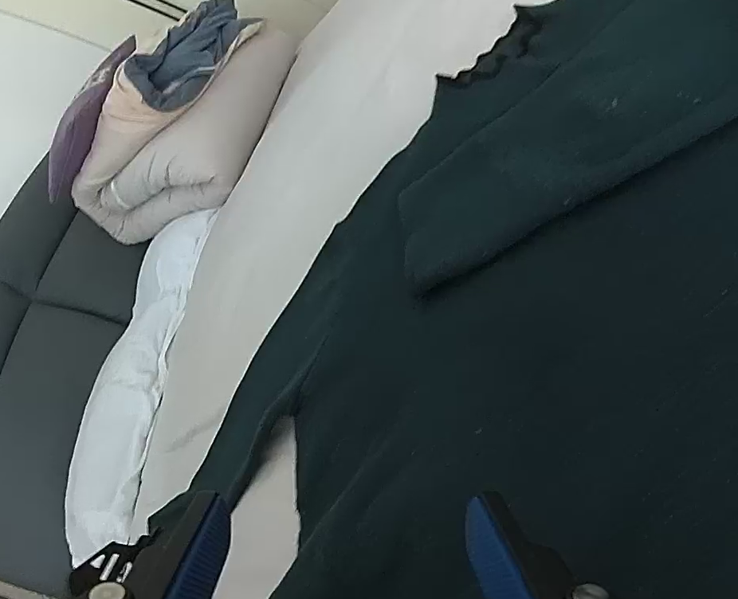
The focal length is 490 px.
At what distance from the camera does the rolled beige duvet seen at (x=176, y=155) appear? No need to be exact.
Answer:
approximately 113 centimetres
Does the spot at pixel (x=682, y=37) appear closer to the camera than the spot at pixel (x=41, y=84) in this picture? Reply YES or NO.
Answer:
YES
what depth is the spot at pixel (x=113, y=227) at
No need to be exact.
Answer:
approximately 145 centimetres
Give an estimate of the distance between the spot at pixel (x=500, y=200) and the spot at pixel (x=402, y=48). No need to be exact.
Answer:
approximately 37 centimetres
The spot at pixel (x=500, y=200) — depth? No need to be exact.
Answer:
approximately 23 centimetres
